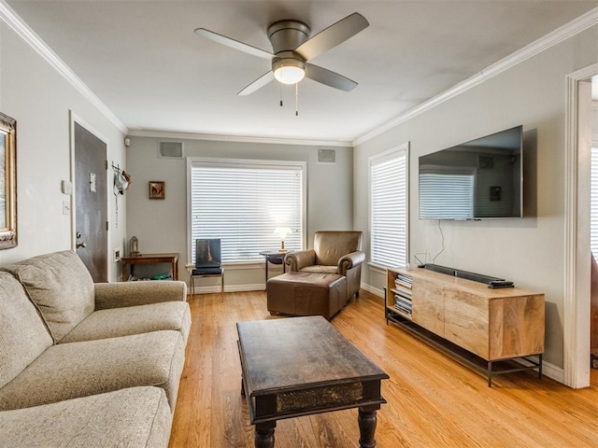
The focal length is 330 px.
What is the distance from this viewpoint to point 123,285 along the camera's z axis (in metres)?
2.59

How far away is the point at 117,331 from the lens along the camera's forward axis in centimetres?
196

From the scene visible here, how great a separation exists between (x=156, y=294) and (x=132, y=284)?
0.21 metres

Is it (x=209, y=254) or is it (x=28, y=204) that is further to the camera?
(x=209, y=254)

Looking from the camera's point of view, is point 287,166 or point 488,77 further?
point 287,166

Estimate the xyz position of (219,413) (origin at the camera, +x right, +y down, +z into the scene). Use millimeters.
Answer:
(-472, 1123, 1963)

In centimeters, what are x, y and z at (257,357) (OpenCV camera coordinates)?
(-21, 67, 166)

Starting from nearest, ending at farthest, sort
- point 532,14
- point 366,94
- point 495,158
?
point 532,14
point 495,158
point 366,94

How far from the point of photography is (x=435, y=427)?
1.82m

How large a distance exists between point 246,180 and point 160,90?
6.90 ft

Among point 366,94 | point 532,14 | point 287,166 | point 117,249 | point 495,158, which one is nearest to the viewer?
point 532,14

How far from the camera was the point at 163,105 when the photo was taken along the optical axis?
368 cm

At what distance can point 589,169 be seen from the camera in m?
2.18

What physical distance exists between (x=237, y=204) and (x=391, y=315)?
2.80 metres

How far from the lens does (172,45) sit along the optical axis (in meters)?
2.38

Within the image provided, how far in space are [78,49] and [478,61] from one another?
3.06 meters

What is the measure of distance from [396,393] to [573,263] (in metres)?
1.44

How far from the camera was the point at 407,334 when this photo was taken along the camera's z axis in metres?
3.25

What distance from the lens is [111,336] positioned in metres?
1.91

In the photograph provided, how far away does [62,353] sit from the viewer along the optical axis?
1.61m

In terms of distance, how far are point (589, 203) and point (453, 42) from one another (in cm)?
141

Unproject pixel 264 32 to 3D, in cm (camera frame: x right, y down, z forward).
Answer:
(-23, -127, 221)

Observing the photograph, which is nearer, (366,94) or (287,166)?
(366,94)
